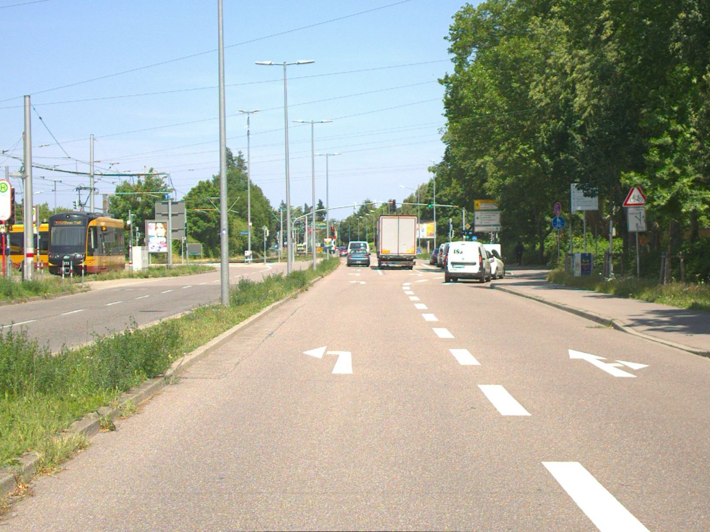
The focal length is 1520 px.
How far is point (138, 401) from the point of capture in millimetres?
13711

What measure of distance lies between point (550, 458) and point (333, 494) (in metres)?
2.20

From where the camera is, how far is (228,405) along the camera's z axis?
570 inches

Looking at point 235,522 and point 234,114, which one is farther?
point 234,114

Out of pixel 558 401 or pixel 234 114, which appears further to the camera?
pixel 234 114

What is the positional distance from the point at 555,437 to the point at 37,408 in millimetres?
4343

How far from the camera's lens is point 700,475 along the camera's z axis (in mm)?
10205

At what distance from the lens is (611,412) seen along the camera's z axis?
46.5 ft

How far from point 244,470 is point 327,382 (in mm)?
6641

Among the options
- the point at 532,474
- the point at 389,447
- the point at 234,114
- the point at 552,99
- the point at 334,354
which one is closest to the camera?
the point at 532,474

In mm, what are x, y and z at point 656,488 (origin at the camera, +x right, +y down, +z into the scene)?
(1922, 1409, 9719)

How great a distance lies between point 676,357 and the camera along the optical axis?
21726mm

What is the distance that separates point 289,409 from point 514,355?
312 inches

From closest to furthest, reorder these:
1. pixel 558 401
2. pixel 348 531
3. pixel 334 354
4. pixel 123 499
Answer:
pixel 348 531 < pixel 123 499 < pixel 558 401 < pixel 334 354

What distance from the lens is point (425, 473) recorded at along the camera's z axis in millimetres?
10243

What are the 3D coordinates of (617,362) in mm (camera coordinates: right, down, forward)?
(3579, 1306, 20775)

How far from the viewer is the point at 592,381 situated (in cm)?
1760

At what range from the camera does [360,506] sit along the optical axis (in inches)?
356

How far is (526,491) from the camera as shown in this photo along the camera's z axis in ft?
31.4

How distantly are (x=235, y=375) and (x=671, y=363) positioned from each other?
6500 mm

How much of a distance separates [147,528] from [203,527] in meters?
0.31

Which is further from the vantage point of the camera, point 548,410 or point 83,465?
point 548,410

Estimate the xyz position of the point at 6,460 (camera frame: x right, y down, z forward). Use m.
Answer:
(-2.20, 1.22, 9.59)
